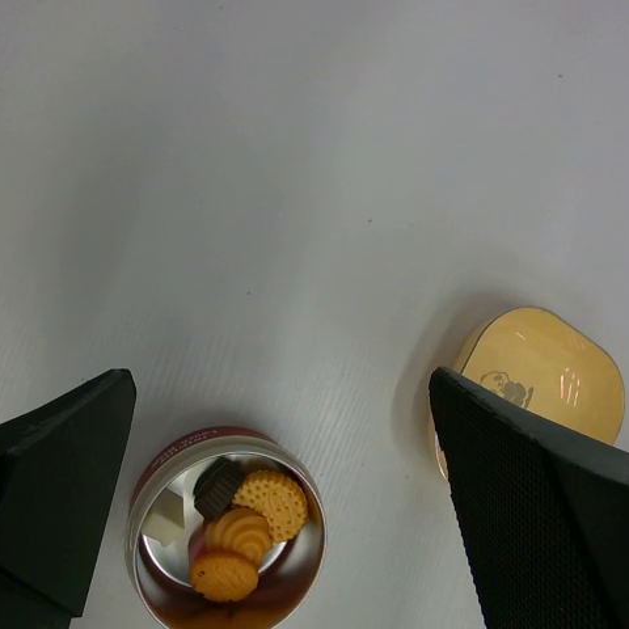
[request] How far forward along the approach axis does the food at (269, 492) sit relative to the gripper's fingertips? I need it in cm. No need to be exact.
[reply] 4 centimeters.
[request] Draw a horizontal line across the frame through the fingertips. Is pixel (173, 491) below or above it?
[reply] Below.
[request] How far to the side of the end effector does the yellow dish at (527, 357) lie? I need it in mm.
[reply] 190 millimeters right.
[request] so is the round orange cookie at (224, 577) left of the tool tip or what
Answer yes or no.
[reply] Yes.
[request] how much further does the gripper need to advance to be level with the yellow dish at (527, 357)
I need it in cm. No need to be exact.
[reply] 14 centimeters.
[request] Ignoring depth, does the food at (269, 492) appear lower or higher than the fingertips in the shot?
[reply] Lower.
